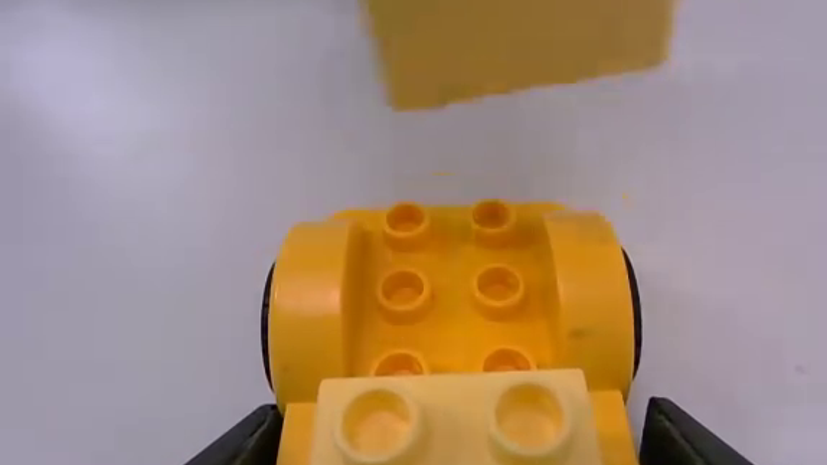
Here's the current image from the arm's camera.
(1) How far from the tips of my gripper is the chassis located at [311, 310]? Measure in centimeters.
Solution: 3.5 centimeters.
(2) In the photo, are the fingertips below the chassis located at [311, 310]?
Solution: Yes.
